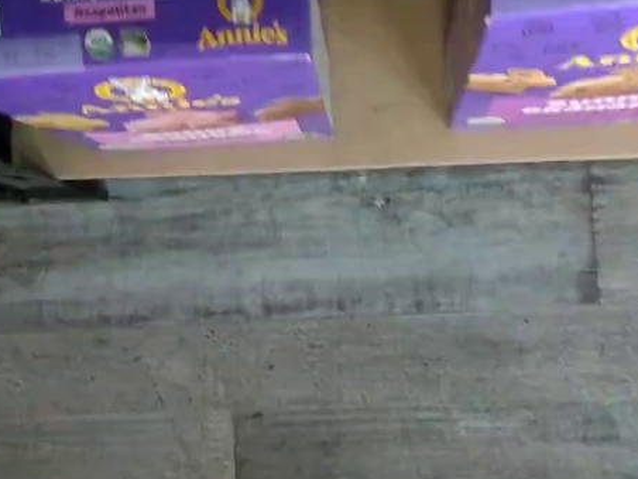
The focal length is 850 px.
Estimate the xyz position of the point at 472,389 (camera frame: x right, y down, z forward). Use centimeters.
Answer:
(9.9, 9.7, 54.6)

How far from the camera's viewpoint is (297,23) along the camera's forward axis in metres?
0.30

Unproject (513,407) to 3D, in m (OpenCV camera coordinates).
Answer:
(0.125, 0.108, 0.543)

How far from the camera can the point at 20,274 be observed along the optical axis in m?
0.58

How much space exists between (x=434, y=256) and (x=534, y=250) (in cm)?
6.5

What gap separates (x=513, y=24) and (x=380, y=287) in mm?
279

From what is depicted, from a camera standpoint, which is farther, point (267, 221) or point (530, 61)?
point (267, 221)

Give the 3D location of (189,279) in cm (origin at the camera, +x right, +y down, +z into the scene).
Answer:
(-8.6, 2.6, 56.8)

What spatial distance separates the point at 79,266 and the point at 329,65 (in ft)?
0.72

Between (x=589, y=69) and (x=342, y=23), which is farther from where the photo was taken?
(x=342, y=23)

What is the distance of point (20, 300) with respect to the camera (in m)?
0.58

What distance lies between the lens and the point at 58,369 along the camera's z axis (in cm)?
57.1

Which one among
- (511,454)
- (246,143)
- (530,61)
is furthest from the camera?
(511,454)

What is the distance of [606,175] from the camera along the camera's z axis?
550 millimetres

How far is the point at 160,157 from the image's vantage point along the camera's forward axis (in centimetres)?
49.9

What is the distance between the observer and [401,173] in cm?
56.2

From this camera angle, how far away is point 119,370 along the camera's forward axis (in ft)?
1.86

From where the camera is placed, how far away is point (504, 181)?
0.56m

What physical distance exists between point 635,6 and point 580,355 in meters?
0.30

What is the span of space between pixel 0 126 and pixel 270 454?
0.856 feet

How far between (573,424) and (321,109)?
278 millimetres

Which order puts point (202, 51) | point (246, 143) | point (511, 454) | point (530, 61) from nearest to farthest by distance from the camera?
point (202, 51)
point (530, 61)
point (246, 143)
point (511, 454)
